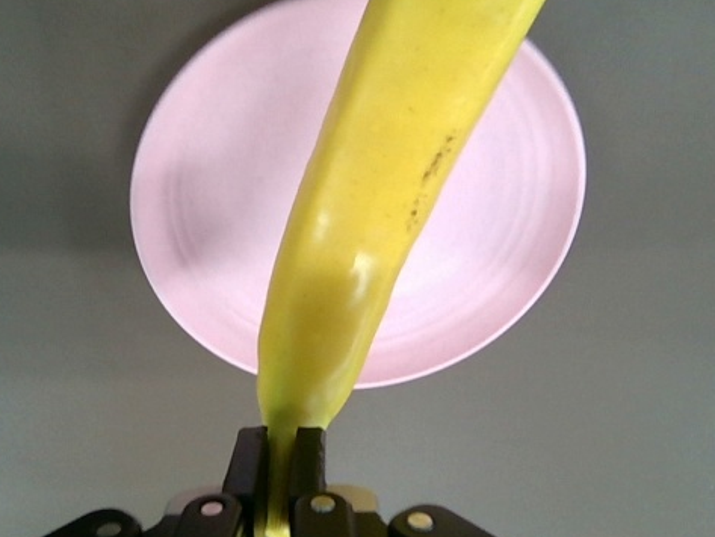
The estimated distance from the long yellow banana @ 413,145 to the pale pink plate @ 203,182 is 14.5 cm.
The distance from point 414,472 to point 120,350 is 20.9 cm.
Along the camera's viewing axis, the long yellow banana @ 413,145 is 12.6 cm out.
